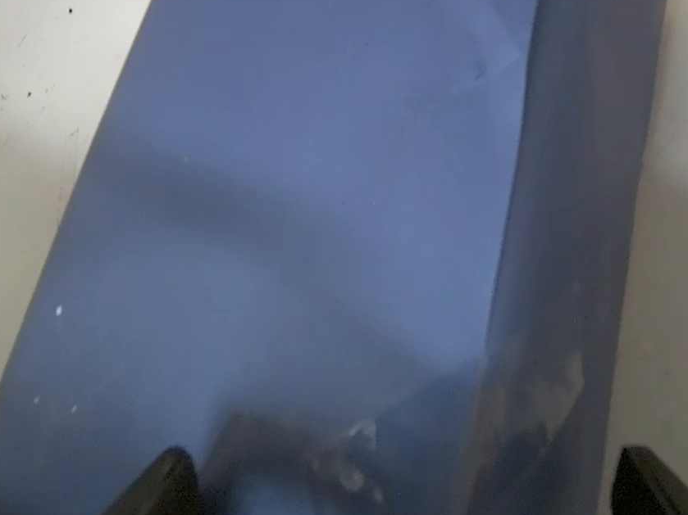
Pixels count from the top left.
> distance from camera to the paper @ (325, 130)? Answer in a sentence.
The distance from the camera to the paper @ (325, 130) is 10.7 cm.
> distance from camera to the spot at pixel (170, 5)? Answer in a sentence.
The distance from the camera to the spot at pixel (170, 5) is 15.1 cm.
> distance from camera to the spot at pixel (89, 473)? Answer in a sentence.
The distance from the camera to the spot at pixel (89, 473) is 12.7 cm.
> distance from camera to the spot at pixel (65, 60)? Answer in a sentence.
The distance from the camera to the spot at pixel (65, 60) is 36.6 cm.
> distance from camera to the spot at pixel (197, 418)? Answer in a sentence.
The distance from the camera to the spot at pixel (197, 418) is 11.4 cm.
